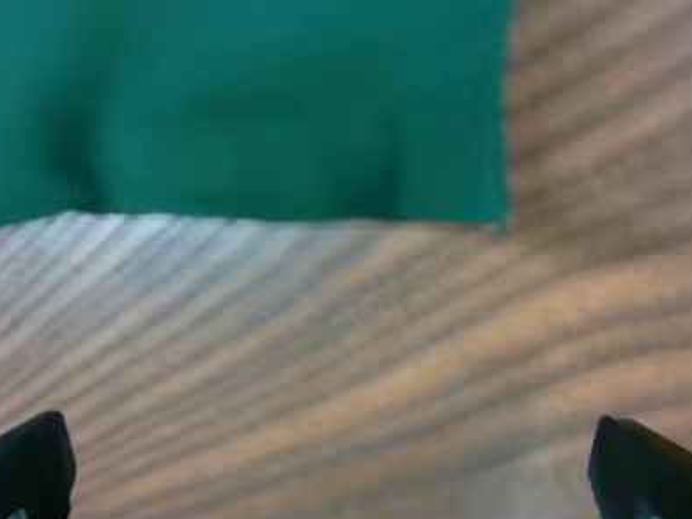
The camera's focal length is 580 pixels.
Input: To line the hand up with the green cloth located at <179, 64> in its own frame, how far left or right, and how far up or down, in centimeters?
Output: Left by 3.9 centimeters, up by 5.1 centimeters.
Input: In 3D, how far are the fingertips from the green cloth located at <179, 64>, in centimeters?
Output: ~9.3 centimeters.
